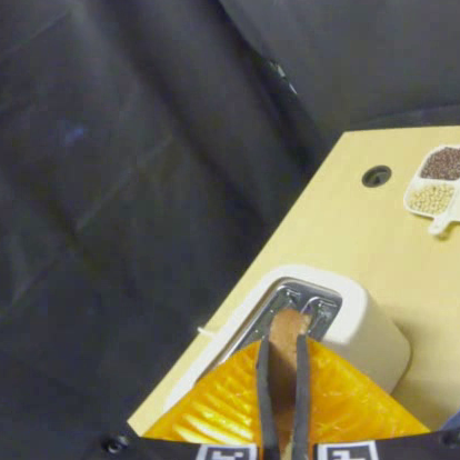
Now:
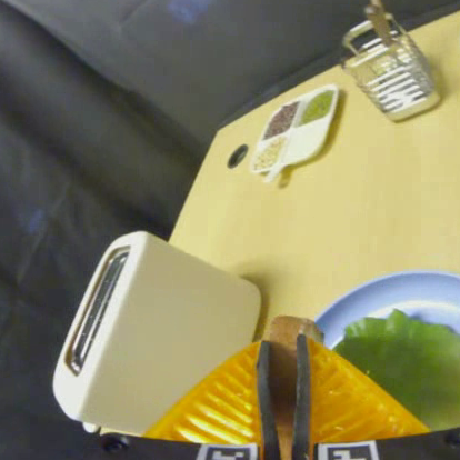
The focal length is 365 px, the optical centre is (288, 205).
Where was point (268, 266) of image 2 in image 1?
[418, 319]
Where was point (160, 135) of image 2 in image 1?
[277, 110]
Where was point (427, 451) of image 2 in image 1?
on the gripper
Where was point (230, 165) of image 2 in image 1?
[366, 182]
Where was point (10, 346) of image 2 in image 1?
[41, 297]
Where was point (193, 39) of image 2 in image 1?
[368, 33]
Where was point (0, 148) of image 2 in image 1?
[102, 76]
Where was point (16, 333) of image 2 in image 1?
[52, 285]
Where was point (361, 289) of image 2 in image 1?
out of view
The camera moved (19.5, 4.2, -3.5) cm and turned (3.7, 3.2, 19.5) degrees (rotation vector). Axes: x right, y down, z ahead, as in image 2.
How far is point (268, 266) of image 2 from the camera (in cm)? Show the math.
Match in image 1: (418, 319)
Lens distortion: too large to triangulate
Depth by eye ≈ 41.6 cm
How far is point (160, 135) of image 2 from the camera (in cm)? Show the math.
Match in image 1: (277, 110)
Lens distortion: too large to triangulate
Depth by eye ≈ 91.8 cm
